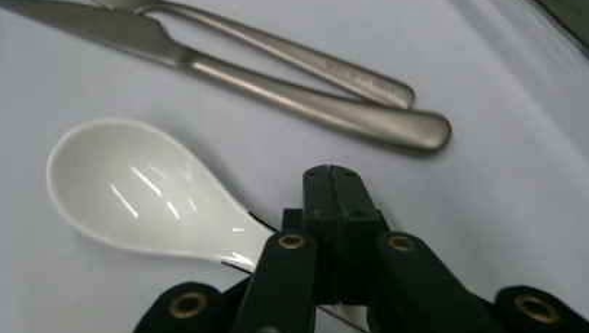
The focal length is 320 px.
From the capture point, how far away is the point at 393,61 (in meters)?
0.135

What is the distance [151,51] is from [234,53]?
37 millimetres

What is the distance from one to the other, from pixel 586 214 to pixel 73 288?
18.2 cm

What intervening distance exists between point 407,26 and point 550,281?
0.112 metres

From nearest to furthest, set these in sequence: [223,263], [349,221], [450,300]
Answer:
[450,300]
[349,221]
[223,263]

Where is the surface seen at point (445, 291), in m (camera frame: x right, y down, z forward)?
(0.026, 0.021, 0.054)

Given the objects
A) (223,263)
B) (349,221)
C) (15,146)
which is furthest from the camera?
(15,146)

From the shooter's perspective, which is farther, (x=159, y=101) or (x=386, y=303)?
(x=159, y=101)

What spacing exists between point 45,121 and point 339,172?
0.429ft

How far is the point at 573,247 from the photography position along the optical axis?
105 mm

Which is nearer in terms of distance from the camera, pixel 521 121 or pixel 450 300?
pixel 450 300

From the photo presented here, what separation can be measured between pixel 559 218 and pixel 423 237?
0.155 ft

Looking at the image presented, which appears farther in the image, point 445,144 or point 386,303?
point 445,144

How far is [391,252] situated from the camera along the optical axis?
6.6 cm

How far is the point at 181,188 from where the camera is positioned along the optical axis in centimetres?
9.9

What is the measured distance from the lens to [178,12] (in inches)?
5.92

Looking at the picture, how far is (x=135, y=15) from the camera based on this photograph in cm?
15.0

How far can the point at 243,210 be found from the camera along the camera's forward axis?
10.4cm

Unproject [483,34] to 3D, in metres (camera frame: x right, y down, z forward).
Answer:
(0.082, -0.058, 0.136)

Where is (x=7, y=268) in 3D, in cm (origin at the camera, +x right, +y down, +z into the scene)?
(-10.5, 3.8, 11.6)

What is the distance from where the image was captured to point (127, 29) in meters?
0.147

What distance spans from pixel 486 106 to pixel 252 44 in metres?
0.101

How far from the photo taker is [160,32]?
0.476ft
